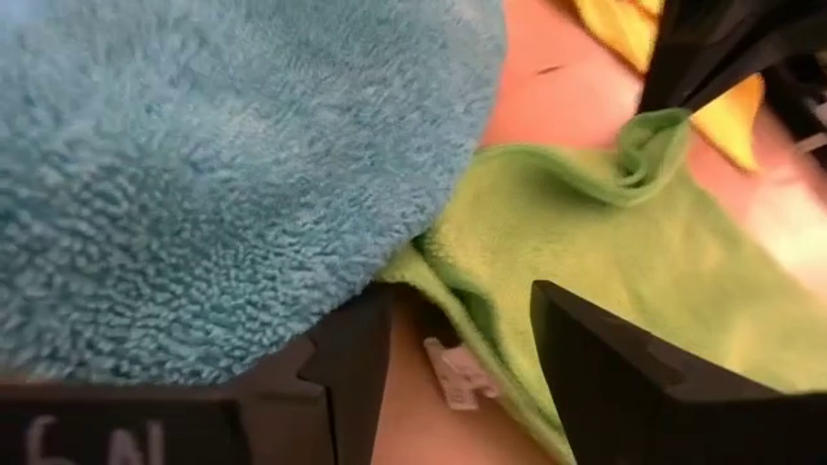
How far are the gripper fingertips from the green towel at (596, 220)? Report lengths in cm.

9.8 cm

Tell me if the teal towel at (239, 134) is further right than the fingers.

no

